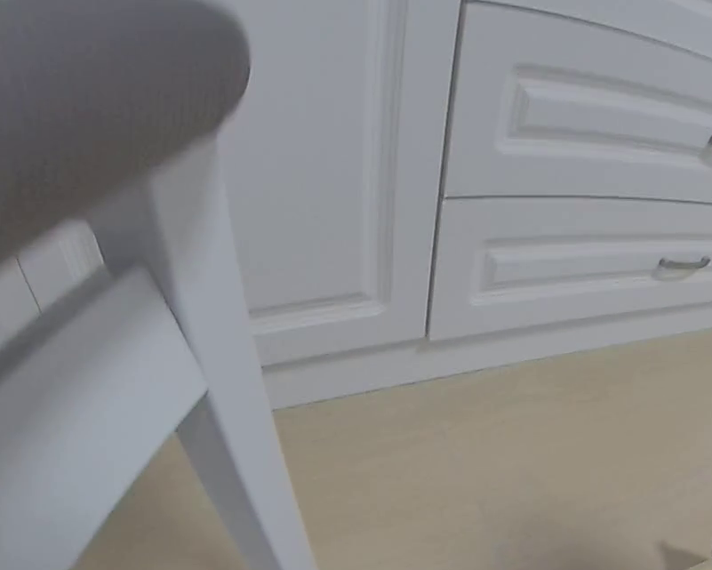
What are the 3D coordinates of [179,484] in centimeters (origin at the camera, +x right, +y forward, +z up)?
(-21.3, 49.5, -21.6)

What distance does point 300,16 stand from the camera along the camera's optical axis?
1.170 feet

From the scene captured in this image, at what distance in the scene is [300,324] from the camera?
51.0 cm

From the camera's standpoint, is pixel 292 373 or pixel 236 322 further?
pixel 292 373

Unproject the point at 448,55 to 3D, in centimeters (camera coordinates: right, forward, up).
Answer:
(7.2, 39.3, 20.3)

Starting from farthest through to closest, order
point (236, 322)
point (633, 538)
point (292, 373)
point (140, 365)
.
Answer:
point (292, 373), point (633, 538), point (236, 322), point (140, 365)

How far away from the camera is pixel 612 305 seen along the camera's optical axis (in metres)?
0.60

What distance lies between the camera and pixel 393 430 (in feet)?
1.79

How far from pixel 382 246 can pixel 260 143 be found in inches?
6.22

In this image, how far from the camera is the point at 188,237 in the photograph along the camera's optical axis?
4.37 inches

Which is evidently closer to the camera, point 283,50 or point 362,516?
point 283,50

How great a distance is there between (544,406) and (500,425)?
0.08 meters

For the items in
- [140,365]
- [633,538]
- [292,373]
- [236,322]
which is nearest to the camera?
[140,365]

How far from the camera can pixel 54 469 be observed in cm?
8.2

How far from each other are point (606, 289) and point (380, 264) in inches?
12.99

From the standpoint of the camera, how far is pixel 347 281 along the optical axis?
1.627ft

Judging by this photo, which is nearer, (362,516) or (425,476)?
(362,516)

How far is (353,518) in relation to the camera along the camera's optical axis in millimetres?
445

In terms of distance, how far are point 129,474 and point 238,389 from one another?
1.77 inches

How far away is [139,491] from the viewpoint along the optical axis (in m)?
0.49

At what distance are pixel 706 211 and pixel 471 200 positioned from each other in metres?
0.37

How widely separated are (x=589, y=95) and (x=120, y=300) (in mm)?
477

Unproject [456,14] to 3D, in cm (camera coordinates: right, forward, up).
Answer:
(7.4, 37.5, 23.3)
